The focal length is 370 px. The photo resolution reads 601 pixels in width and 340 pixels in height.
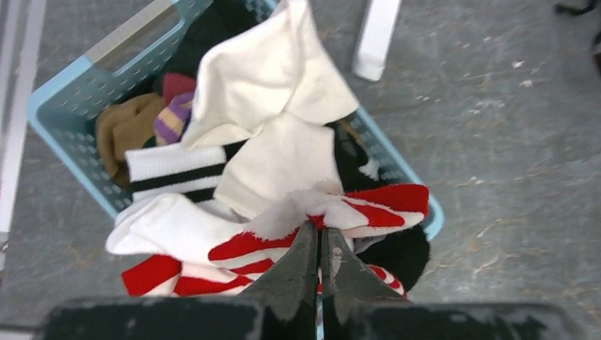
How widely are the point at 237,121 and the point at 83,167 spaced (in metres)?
0.14

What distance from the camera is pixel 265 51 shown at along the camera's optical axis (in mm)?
228

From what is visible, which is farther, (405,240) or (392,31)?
(392,31)

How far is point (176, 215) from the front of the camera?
0.845 feet

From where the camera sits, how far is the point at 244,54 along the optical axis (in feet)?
0.74

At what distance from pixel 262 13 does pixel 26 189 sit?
0.29 m

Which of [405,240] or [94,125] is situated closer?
[405,240]

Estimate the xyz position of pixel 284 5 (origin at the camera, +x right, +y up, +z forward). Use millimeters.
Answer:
(-9, 97, 223)

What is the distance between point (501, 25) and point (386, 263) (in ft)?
1.03

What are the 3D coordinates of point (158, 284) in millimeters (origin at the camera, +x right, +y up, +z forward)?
(-105, -86, 279)

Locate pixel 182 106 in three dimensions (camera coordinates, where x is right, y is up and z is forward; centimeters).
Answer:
(-9.1, 4.9, 29.5)

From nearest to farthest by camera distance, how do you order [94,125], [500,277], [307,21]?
[307,21]
[94,125]
[500,277]

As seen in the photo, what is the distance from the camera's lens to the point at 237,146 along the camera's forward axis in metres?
0.29

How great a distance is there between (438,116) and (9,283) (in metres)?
0.47

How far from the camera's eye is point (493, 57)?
16.08 inches

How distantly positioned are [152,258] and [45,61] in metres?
0.24

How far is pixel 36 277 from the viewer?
374 mm

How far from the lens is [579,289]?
0.41 m

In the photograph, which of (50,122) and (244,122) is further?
(50,122)

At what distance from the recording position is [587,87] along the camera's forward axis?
41.4cm

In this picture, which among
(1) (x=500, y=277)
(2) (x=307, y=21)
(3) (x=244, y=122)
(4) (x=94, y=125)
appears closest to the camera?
(2) (x=307, y=21)

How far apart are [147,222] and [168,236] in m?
0.02

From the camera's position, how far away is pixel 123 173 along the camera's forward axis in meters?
0.33
